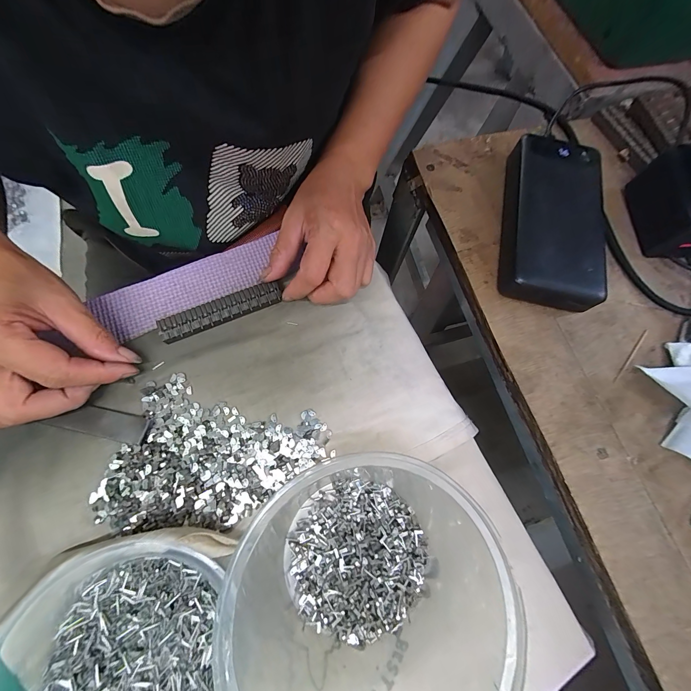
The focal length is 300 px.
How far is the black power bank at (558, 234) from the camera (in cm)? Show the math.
Opposite edges: (562, 140), (548, 307)
True size ≈ 14.1 cm
Size in the image = √((562 − 548)² + (307 − 140)²) = 168 px
Depth = focal length × true size / size in the image = 300 × 14.1 / 168 = 25.2 cm
